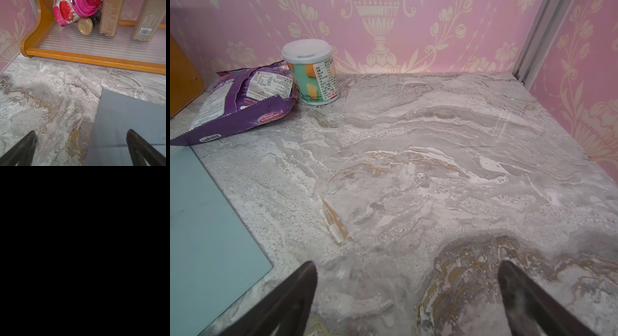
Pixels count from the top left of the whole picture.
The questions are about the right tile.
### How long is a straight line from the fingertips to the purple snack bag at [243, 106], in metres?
Around 0.275 metres to the purple snack bag at [243, 106].

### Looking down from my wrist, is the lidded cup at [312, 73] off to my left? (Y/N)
Y.

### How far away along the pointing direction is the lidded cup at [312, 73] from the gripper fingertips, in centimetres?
Looks like 23.1 centimetres.

